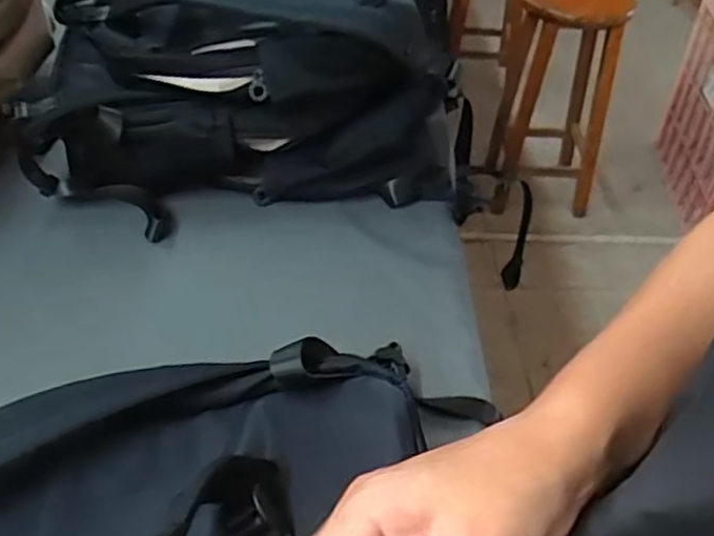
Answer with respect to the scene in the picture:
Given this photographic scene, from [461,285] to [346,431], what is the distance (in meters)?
0.28

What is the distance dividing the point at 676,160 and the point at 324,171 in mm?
1957

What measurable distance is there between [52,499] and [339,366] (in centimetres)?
18.8

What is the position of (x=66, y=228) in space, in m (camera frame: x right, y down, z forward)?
(-0.294, -0.040, 0.685)

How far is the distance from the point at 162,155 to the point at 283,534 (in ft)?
1.44

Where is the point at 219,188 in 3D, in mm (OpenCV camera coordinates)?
(-152, -87, 755)

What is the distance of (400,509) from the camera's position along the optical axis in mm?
235

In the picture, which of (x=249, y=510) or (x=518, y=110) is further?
(x=518, y=110)

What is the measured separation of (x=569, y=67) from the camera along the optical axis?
2318mm

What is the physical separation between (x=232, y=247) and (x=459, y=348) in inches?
9.19

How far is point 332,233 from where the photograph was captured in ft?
2.27

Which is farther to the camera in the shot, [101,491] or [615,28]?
[615,28]

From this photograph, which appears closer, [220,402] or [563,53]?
[220,402]

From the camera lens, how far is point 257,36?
2.295 feet

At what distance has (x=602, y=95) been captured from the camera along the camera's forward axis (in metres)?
2.00

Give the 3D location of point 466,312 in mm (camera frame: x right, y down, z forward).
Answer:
(97, 40, 629)

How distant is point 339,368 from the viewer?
1.439 feet

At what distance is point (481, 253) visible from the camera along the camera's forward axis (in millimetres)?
1957

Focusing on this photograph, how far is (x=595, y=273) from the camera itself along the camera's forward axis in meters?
2.01

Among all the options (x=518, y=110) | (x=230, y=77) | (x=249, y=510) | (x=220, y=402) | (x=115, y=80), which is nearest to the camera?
(x=249, y=510)

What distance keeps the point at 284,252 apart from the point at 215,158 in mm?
133

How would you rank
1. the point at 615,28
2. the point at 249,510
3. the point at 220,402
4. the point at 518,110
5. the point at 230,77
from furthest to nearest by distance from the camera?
the point at 518,110
the point at 615,28
the point at 230,77
the point at 220,402
the point at 249,510

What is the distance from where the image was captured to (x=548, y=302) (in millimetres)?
1923
